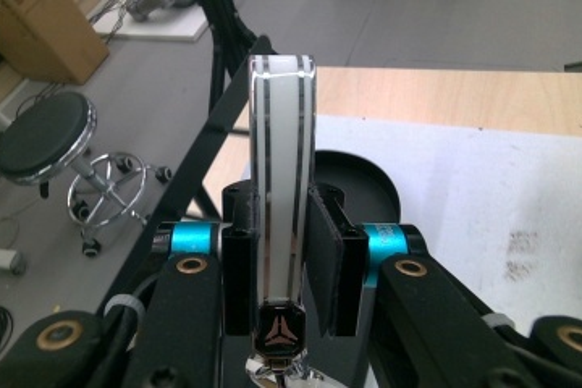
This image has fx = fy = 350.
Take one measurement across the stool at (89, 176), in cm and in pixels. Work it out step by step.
Physical size ~ 50.1 cm
Opposite edges: (23, 114), (133, 218)
Size in the image = sqrt((133 - 23)**2 + (218 - 114)**2) = 151 px
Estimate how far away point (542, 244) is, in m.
0.311
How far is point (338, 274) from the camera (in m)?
0.077
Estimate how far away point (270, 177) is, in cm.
9.0
